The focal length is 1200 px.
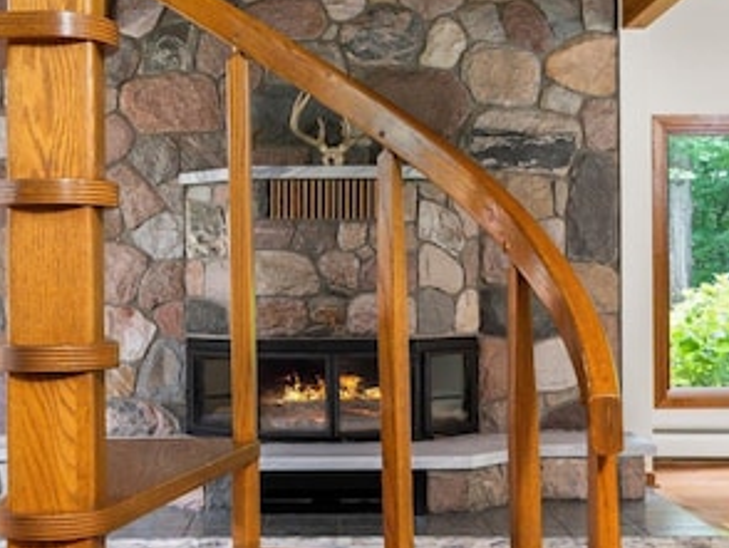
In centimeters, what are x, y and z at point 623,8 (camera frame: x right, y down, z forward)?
(126, -130, 584)

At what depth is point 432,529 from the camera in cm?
498

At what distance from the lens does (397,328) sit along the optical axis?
1983 mm

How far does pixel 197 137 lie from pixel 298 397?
1.34m

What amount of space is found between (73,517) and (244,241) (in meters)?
0.73

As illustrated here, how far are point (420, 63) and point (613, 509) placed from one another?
4.44 m

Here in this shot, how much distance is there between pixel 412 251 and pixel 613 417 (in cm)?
407

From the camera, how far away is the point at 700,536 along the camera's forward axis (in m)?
4.79

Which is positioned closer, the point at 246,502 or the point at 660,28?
the point at 246,502

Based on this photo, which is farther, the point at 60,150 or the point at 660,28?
the point at 660,28

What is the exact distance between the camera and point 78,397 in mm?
1497

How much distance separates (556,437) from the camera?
5.60m

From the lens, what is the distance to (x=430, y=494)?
5344mm

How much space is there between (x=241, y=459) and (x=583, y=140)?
409 cm

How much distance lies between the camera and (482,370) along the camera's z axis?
5.75 m

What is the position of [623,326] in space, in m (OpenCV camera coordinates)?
(1.26, 0.25, 5.84)

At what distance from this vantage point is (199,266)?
5.48m

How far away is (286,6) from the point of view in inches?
228

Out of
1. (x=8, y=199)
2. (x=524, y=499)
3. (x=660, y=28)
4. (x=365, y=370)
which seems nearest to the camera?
(x=8, y=199)

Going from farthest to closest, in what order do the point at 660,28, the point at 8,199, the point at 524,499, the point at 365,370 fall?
1. the point at 660,28
2. the point at 365,370
3. the point at 524,499
4. the point at 8,199

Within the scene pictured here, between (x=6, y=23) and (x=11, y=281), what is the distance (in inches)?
12.5

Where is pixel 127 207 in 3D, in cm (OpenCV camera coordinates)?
(-114, -32, 569)
